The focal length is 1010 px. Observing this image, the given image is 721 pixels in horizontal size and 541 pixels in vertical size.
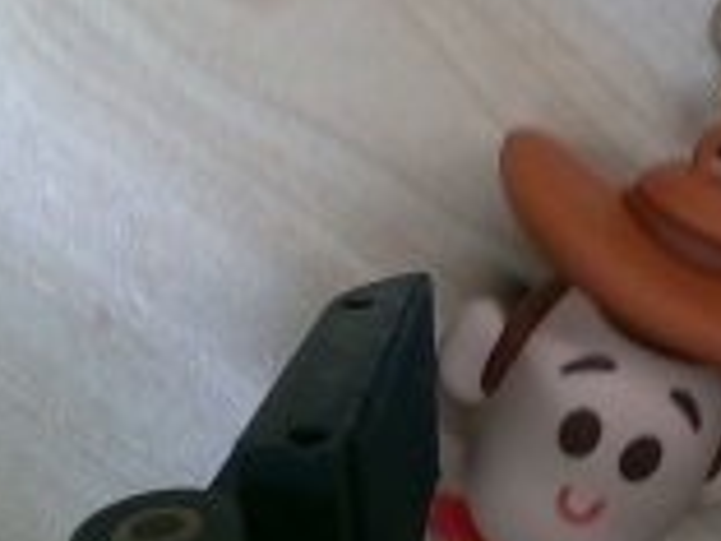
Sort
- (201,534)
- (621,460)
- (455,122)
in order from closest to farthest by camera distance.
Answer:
(201,534) < (621,460) < (455,122)

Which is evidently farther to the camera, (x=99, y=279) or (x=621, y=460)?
(x=99, y=279)

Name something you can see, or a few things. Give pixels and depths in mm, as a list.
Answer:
- cowboy figure keychain [598,441]: 94 mm

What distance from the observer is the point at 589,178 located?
86mm

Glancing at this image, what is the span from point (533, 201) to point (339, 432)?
2.6 cm

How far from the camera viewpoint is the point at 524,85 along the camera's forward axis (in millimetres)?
112

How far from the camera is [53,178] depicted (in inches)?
4.68

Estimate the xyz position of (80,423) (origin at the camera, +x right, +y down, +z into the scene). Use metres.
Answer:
(-0.031, 0.017, 0.122)

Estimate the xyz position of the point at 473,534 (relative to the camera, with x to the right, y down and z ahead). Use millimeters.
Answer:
(12, 28, 106)

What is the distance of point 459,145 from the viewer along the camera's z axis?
0.373ft

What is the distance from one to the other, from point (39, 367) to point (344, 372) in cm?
5.5

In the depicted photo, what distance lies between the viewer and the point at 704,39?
10.9 centimetres

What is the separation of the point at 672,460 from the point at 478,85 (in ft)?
0.153

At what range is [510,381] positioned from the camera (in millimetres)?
85

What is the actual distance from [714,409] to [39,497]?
0.078 meters

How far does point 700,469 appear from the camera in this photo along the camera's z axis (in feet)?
0.313

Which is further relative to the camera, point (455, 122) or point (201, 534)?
point (455, 122)

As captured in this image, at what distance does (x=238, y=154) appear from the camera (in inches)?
4.59
